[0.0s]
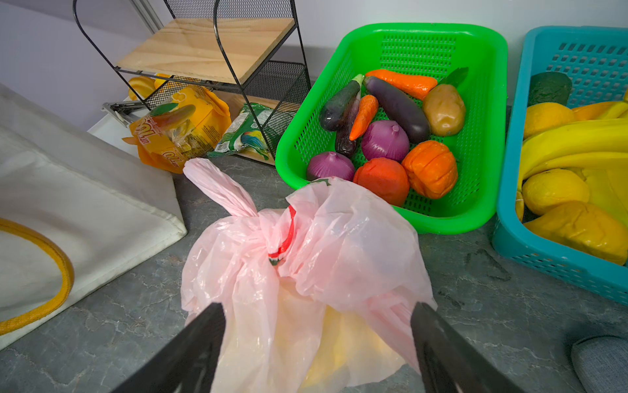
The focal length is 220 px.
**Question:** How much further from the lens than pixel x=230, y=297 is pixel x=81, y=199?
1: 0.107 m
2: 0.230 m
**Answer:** 1

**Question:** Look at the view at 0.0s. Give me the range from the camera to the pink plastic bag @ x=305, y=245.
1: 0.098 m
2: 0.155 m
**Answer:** 2

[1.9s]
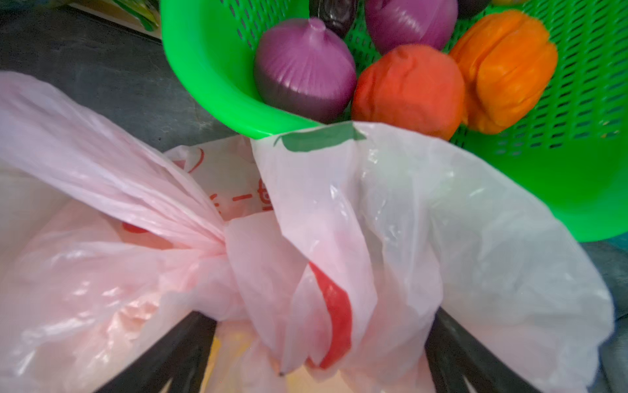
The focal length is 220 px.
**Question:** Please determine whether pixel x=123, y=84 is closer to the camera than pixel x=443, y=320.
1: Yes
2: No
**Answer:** 2

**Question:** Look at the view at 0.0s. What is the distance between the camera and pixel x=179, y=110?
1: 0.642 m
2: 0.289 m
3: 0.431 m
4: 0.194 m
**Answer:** 3

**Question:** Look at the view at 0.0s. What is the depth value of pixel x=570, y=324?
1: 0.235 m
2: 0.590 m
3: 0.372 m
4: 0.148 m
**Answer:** 1

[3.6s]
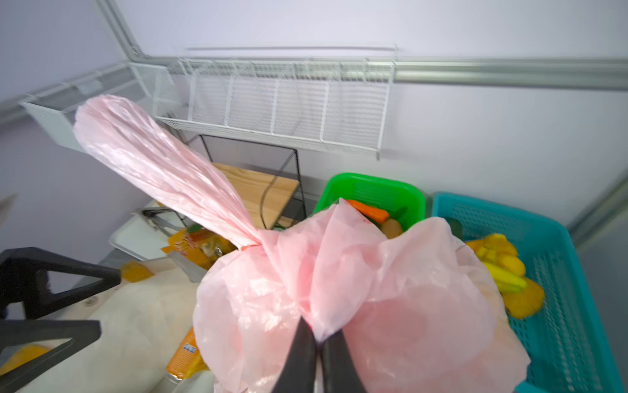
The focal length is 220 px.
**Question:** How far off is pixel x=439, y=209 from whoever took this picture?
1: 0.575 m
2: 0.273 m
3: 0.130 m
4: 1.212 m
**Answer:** 1

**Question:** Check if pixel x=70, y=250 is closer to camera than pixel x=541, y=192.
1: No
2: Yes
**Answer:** 1

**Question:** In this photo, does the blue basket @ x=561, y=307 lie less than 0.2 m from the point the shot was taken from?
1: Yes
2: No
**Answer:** 2

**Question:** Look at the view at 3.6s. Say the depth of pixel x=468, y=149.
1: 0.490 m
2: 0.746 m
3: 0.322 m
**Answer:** 1

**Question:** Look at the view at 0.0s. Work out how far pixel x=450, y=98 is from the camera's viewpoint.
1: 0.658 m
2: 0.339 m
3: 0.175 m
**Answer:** 2

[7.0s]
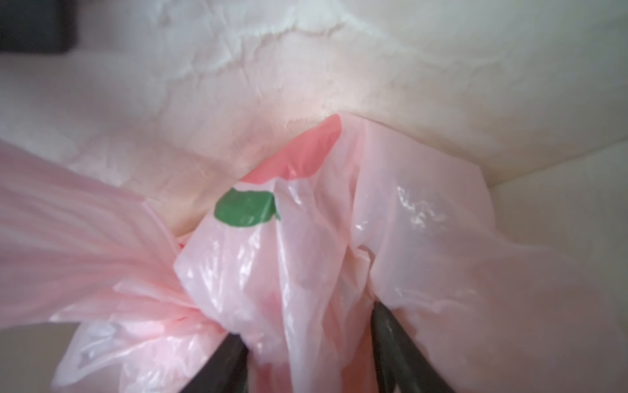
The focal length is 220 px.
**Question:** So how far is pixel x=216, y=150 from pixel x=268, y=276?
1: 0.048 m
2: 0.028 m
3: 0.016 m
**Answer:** 1

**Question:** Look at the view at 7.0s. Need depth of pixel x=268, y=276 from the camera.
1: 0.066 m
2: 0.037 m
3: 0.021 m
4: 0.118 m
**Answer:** 1

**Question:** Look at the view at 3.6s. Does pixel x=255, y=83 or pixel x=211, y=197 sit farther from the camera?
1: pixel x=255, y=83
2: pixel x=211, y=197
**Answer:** 1

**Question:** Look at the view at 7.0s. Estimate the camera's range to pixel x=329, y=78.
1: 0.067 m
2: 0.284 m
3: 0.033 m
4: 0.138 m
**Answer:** 1

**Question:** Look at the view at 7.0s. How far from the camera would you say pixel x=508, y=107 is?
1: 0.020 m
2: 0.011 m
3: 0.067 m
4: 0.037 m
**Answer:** 3

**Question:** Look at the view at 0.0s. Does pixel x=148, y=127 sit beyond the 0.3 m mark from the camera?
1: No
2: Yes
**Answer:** 2

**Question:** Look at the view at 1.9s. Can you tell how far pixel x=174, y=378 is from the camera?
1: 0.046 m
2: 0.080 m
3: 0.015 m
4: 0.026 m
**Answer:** 2

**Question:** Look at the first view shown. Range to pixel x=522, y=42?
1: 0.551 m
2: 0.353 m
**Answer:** 2

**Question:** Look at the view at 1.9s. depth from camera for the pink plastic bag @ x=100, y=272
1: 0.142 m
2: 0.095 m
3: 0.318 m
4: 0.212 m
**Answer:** 2

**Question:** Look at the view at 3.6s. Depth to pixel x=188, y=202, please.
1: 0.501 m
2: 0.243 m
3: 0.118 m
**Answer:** 3

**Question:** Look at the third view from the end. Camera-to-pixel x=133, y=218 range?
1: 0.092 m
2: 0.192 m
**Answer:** 1

